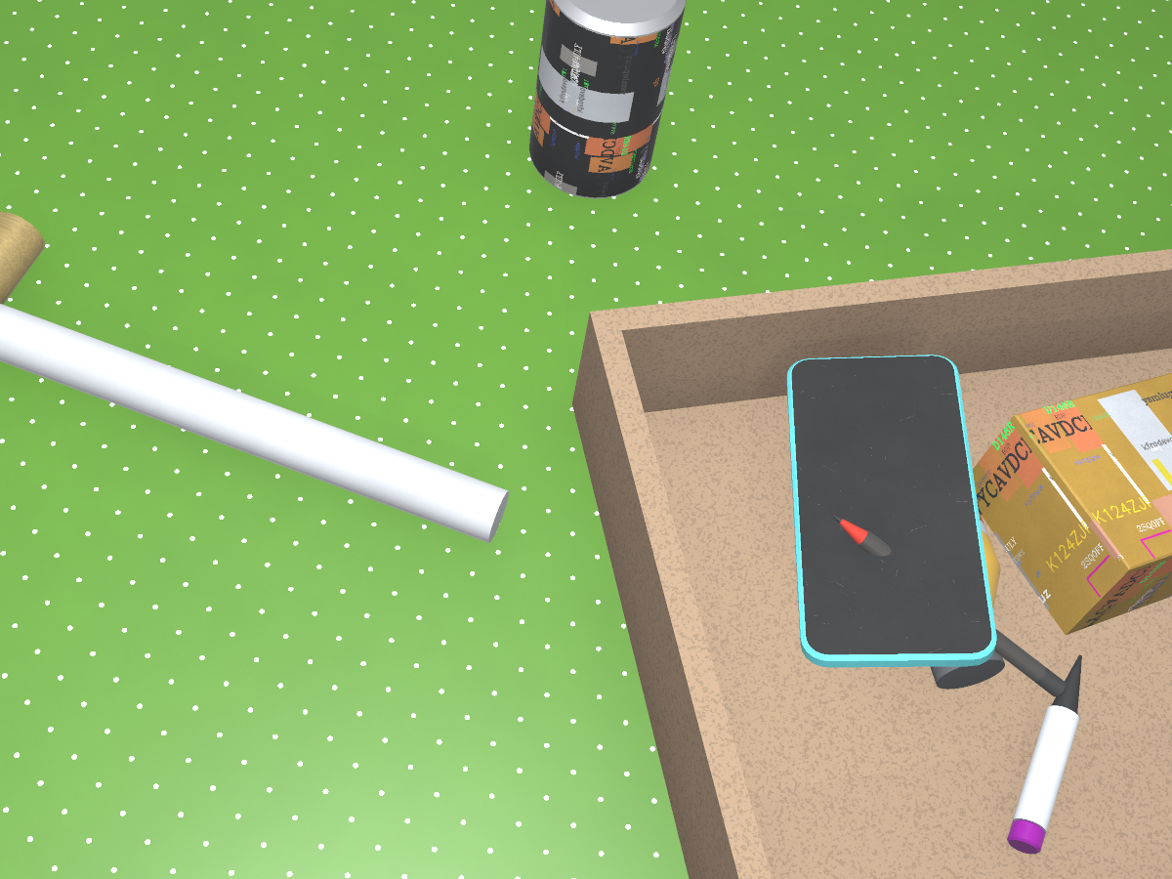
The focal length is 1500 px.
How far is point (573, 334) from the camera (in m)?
0.745
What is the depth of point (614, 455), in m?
0.647
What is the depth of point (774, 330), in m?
0.683
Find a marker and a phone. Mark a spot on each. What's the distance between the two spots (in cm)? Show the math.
Marker: at (1046, 768), depth: about 63.2 cm
Phone: at (897, 489), depth: about 63.0 cm
Offset in the image plane: about 13.4 cm
Depth offset = 63.2 - 63.0 = 0.2 cm
Straight-line distance = sqrt(offset in the image plane^2 + depth offset^2) = sqrt(13.4^2 + 0.2^2) = 13.4 cm
